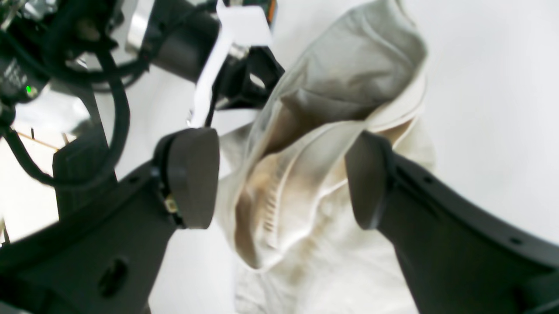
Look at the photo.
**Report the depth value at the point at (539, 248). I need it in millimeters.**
48

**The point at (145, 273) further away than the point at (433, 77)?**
No.

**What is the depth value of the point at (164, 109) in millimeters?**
339

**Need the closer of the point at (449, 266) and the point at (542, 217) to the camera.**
point at (449, 266)

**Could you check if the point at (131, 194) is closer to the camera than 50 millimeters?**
No.

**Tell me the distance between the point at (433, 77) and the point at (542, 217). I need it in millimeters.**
154

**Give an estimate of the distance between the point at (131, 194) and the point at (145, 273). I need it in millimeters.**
26

